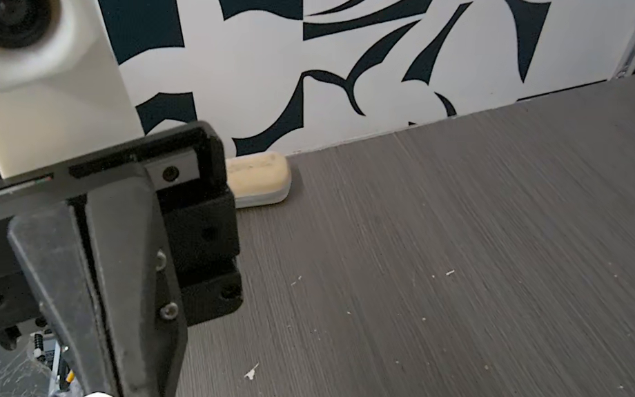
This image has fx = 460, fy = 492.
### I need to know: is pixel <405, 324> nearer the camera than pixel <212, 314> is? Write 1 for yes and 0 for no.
0

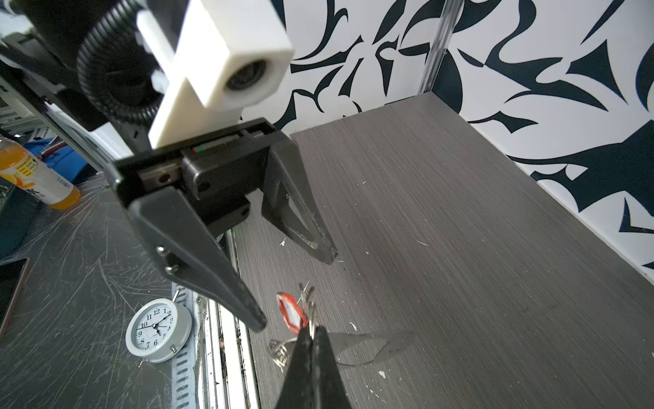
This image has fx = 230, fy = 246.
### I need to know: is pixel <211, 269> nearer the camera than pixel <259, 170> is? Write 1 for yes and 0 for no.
1

